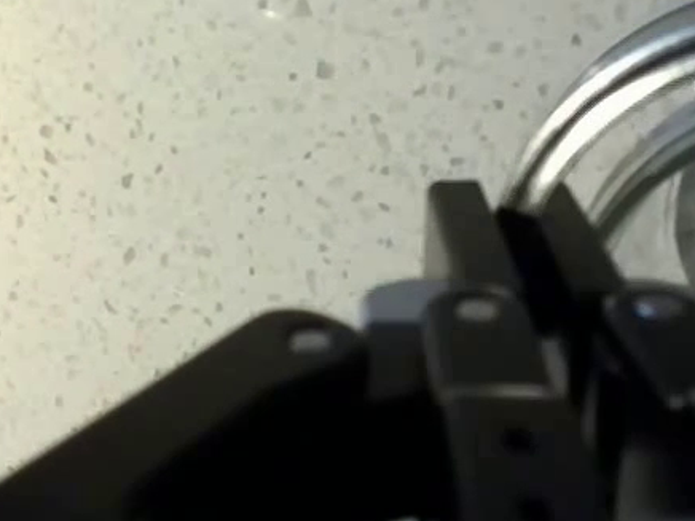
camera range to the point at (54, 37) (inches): 10.8
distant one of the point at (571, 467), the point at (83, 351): point at (83, 351)
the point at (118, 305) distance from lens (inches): 11.7
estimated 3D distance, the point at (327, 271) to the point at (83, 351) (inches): 3.0
